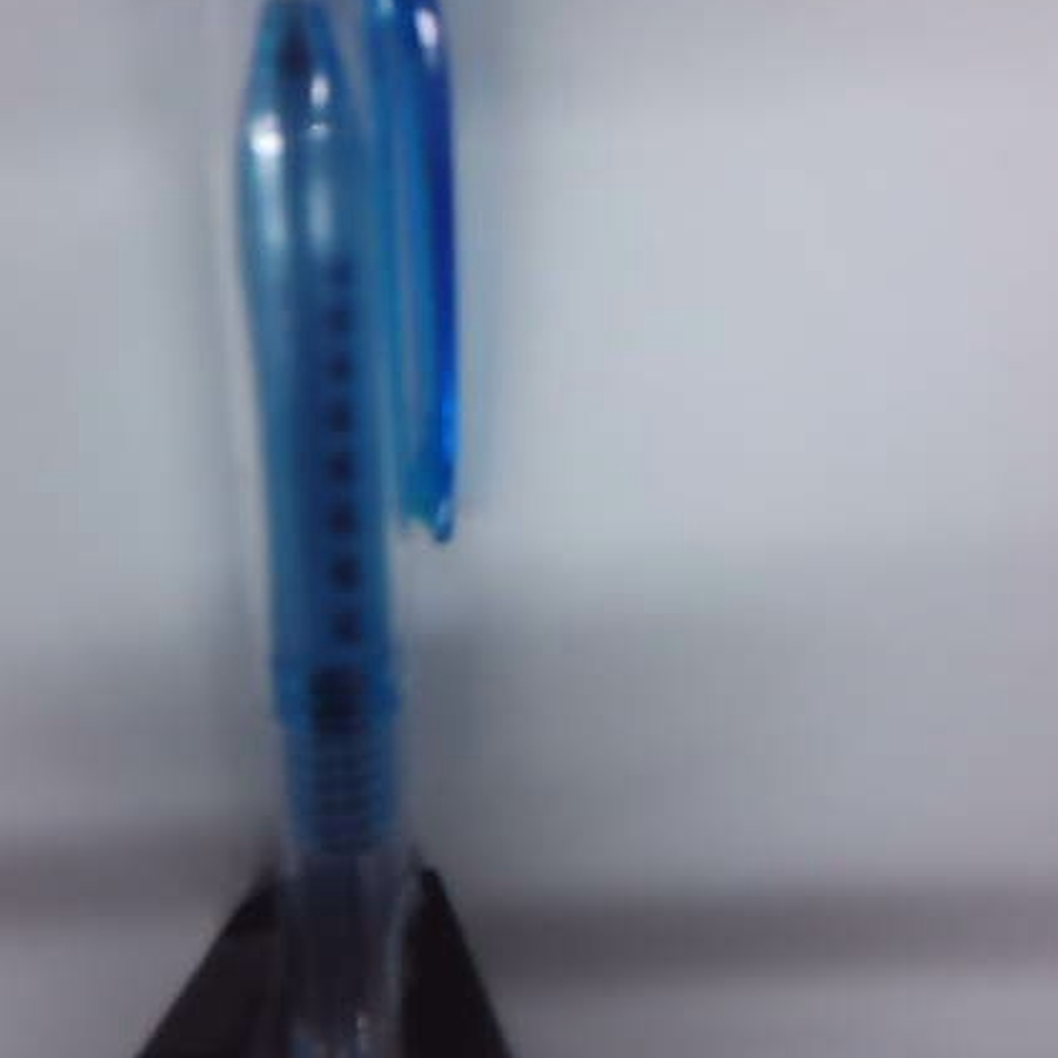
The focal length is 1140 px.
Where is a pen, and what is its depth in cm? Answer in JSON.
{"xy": [344, 142], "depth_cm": 7.9}
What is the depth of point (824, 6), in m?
0.081
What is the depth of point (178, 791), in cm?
10.6
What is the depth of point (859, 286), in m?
0.088
